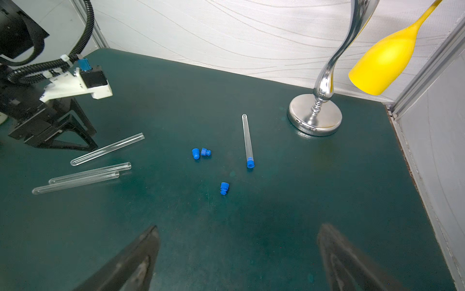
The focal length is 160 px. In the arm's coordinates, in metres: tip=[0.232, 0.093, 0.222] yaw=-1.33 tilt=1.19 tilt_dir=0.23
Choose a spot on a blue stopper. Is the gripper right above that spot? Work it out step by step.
Blue stopper: at (250, 163)
Where the gripper would land: (235, 274)
Gap right in the picture ≈ 0.030 m
Gap up in the picture ≈ 0.184 m
Picture right, in the arm's axes = (cos(yaw), sin(yaw)) = (cos(-1.33), sin(-1.33)) = (0.238, -0.971)
Picture up, in the arm's axes = (-sin(yaw), cos(yaw)) = (0.971, 0.238)
Move = gap right × picture right + gap up × picture up = 0.030 × (0.238, -0.971) + 0.184 × (0.971, 0.238) = (0.186, 0.015) m
Goal = tip + move = (0.232, 0.093) + (0.186, 0.015) = (0.418, 0.108) m
Distance to move = √(0.186² + 0.015²) = 0.187 m
Lined up (within 0.02 m)? 0.187 ≥ 0.02, so no
